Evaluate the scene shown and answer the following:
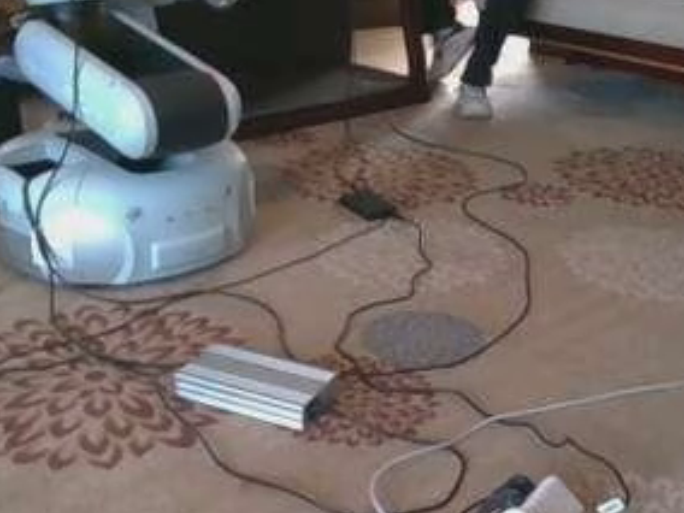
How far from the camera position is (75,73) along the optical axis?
1972 millimetres

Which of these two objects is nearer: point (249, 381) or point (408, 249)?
point (249, 381)

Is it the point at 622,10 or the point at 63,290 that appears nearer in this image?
the point at 63,290

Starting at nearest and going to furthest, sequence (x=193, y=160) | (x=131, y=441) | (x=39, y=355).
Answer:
(x=131, y=441), (x=39, y=355), (x=193, y=160)

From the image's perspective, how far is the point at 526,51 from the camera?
4397 mm

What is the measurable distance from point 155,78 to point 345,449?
0.86 m

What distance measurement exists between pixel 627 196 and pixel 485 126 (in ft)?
2.43

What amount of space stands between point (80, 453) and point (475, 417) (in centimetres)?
64.9

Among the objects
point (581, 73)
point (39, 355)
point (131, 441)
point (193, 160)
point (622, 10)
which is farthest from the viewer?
point (581, 73)

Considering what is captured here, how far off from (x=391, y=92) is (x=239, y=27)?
661mm

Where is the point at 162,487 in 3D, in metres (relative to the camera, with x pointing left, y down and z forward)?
(0.269, 0.347, 1.402)

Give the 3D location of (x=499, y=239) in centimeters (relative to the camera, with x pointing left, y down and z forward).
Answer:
(-38.7, -3.8, 233.7)

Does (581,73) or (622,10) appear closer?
(622,10)

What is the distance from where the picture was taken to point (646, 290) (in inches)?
81.93

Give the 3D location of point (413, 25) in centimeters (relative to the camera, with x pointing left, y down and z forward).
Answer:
(-25.4, -80.4, 347.1)

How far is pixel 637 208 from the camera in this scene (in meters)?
2.55

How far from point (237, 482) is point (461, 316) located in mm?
698

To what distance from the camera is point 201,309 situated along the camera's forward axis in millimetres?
1959

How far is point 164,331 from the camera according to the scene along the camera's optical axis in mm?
1866

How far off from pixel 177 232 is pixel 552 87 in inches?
87.19

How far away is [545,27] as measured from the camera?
3545 millimetres

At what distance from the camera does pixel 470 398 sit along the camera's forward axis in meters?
1.65

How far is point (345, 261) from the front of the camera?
7.204ft
